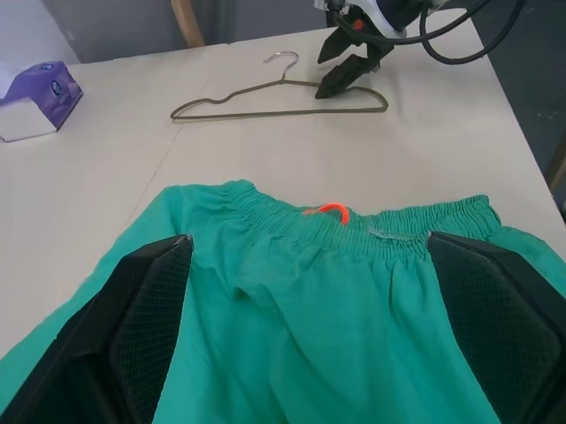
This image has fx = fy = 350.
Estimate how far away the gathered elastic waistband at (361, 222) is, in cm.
25.9
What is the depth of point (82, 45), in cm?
82.5
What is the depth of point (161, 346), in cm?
7.7
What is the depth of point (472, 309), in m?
0.080
